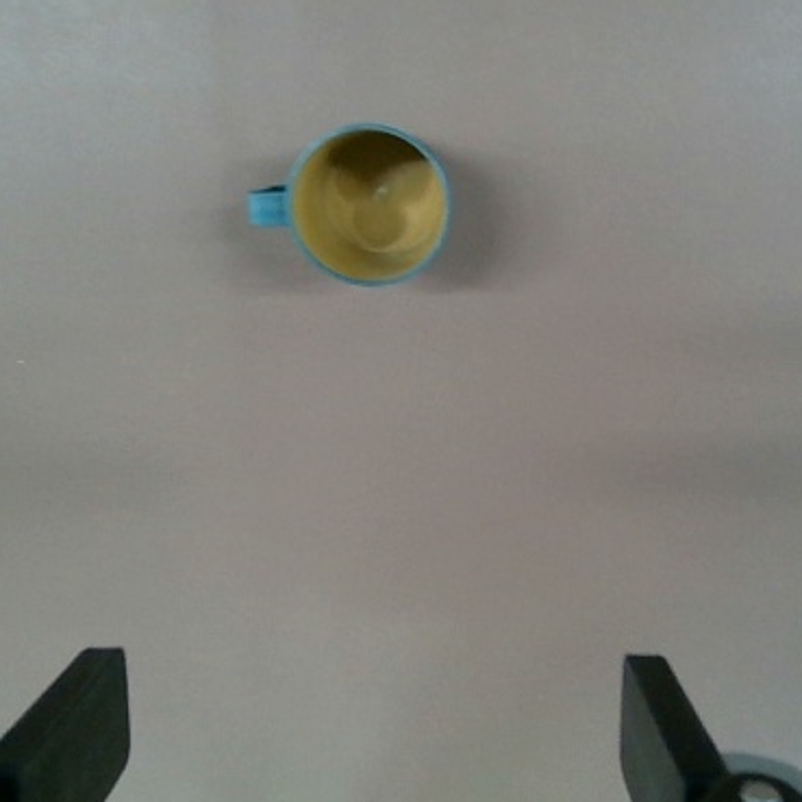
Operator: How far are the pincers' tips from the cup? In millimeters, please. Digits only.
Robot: 388
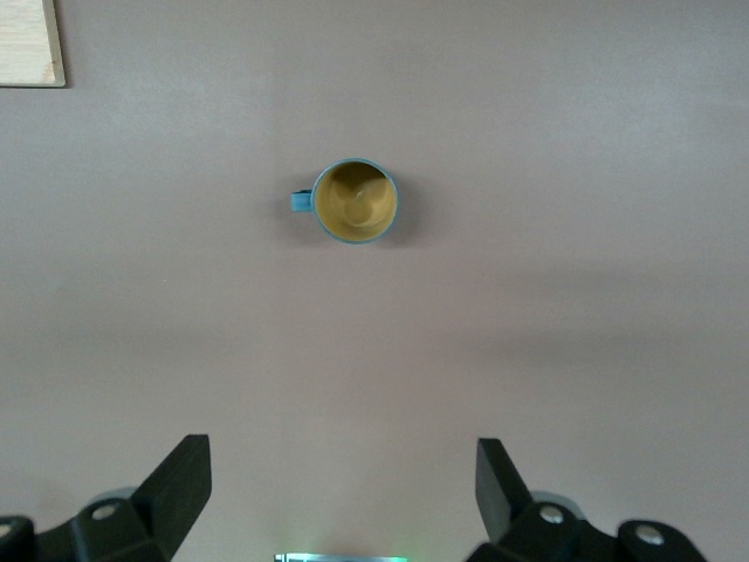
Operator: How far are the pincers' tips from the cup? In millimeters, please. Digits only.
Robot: 393
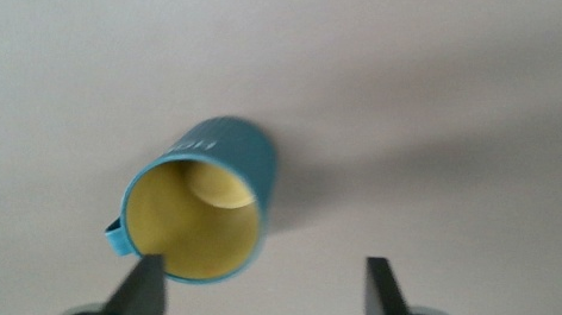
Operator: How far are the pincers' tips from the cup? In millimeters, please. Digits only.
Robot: 196
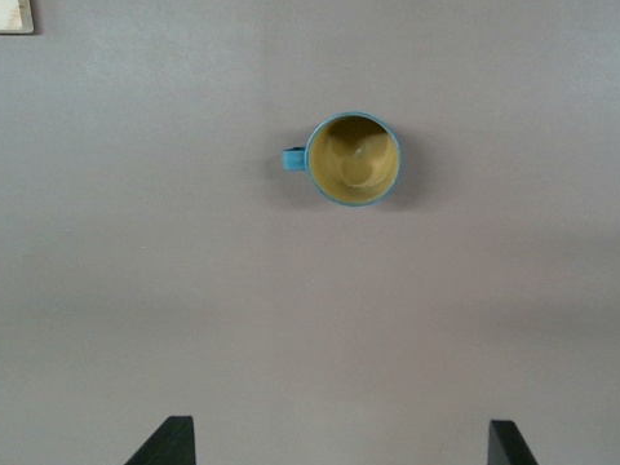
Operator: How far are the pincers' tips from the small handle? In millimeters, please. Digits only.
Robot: 363
